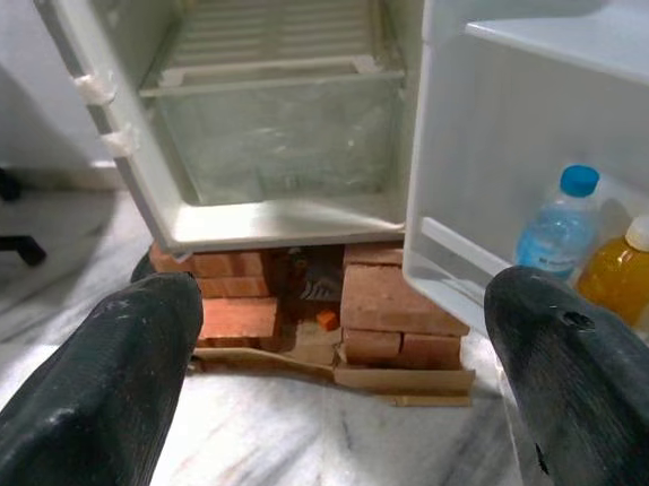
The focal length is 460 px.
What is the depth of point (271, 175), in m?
0.771
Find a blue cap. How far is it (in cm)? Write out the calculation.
Pixel: (579, 180)
Edge pixels: (574, 195), (584, 165)
Span in the image = √((584 - 574)² + (195 - 165)²) = 32 px
True span ≈ 2.6 cm
Distance from the camera = focal length × true span / span in the image = 460 × 2.6 / 32 = 37.4 cm
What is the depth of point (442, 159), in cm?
45.9
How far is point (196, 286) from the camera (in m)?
0.105
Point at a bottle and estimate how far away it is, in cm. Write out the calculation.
Pixel: (556, 240)
Edge pixels: (542, 207), (594, 241)
Span in the image = √((594 - 542)² + (241 - 207)²) = 62 px
True span ≈ 5.4 cm
Distance from the camera = focal length × true span / span in the image = 460 × 5.4 / 62 = 40.1 cm
